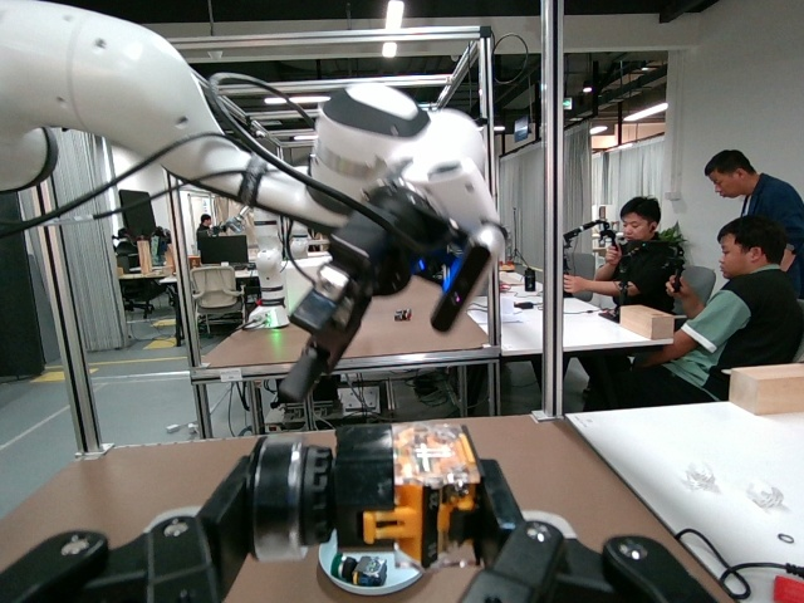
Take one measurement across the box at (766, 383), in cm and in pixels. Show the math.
True span ≈ 12.7 cm
Opposite edges: (765, 365), (768, 414)
Span in pixels = √((768 − 765)² + (414 − 365)²) = 49 px
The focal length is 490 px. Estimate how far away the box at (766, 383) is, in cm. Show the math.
Distance from the camera = focal length × true span ÷ span in pixels = 490 × 12.7 ÷ 49 = 127.0 cm
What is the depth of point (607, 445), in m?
1.082
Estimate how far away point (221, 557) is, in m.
0.120
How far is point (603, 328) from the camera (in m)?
2.163
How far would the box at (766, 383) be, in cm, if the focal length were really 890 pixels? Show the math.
Distance from the camera = focal length × true span ÷ span in pixels = 890 × 12.7 ÷ 49 = 230.7 cm
